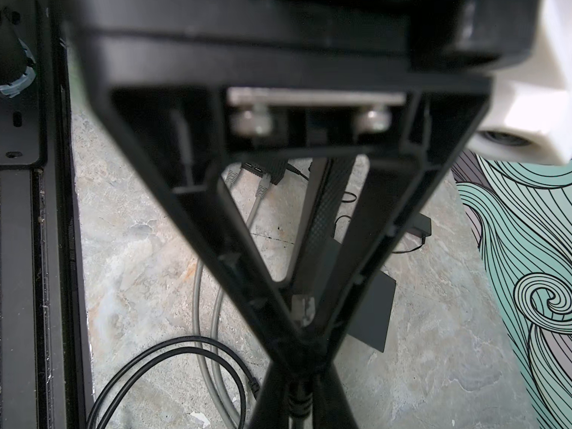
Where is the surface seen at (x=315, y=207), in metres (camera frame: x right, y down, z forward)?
(0.011, -0.002, 0.087)

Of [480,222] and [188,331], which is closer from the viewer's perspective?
[188,331]

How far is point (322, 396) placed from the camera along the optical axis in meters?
0.068

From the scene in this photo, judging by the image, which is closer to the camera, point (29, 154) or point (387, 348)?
point (29, 154)

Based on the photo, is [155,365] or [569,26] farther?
[155,365]

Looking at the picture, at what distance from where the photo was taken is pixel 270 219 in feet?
1.181

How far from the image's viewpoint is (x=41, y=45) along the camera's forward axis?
0.954 ft

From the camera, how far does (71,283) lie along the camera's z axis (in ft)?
0.842

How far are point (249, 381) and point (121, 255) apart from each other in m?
0.193

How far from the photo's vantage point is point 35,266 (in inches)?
9.81

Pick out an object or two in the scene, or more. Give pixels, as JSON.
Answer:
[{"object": "grey cables", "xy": [197, 301]}, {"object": "switch", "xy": [274, 170]}]

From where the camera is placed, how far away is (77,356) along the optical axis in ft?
0.808

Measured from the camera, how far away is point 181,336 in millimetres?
282

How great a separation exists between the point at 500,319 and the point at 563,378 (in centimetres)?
14.0

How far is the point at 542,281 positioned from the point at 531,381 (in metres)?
0.216

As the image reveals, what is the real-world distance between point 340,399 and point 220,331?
0.860 ft

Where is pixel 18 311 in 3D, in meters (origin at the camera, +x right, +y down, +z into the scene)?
(-0.232, 0.079, 0.237)

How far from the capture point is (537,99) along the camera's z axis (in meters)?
0.069
